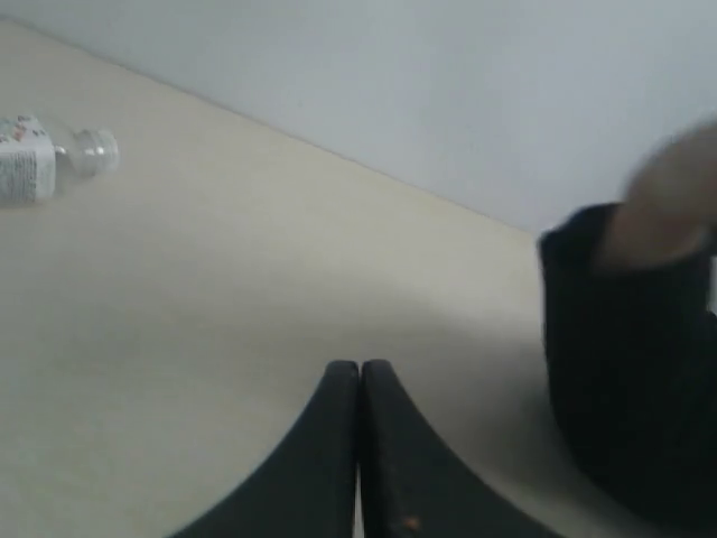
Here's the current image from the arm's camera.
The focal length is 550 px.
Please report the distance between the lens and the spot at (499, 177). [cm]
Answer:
Around 68.7 centimeters.
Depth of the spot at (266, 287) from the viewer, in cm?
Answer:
Around 47.1 centimeters.
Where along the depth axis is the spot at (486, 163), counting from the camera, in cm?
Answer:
Around 67.9 centimeters.
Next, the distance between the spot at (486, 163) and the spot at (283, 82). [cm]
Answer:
Around 26.6 centimeters.
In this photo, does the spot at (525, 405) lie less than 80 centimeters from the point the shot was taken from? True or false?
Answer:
True.
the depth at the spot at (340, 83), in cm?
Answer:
Around 65.7 centimeters.
